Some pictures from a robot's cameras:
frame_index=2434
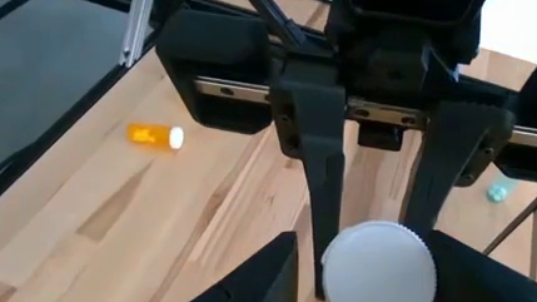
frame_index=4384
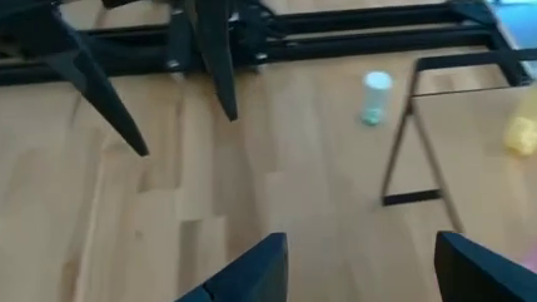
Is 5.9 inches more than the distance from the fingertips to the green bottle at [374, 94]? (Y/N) N.
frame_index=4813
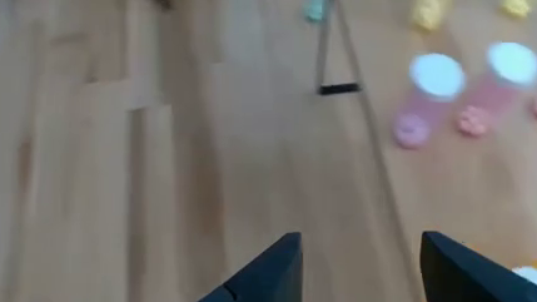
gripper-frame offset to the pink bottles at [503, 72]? 3 inches to the right; 1 inch up; 5 inches forward.
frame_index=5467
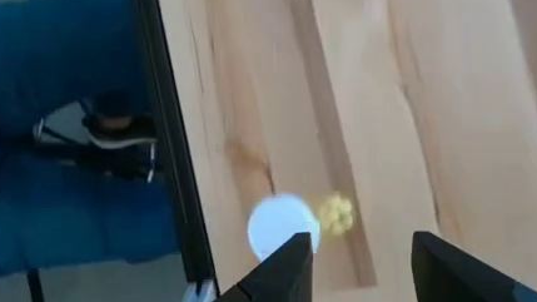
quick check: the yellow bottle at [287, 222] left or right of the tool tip Left.
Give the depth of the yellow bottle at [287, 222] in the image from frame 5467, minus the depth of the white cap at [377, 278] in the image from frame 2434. 2 inches.
